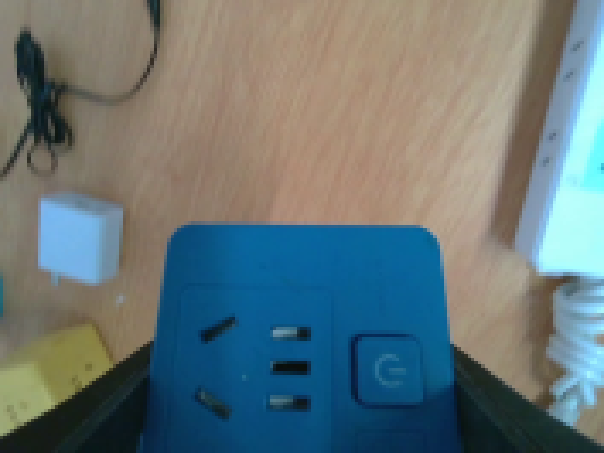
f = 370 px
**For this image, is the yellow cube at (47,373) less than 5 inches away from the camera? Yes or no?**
No.

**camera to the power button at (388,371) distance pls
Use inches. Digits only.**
2.7

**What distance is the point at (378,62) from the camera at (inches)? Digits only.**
8.2

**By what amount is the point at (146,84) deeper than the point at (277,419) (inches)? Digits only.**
6.8

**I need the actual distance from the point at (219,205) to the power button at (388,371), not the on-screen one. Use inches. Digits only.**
7.8

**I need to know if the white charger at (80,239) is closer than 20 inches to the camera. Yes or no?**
Yes.

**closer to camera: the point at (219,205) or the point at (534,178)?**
point at (534,178)

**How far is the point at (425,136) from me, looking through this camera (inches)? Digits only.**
8.4

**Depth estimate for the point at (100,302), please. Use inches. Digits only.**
11.4

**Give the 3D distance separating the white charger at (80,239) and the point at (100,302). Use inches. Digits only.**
2.7

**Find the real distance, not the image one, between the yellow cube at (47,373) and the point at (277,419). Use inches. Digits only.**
9.9

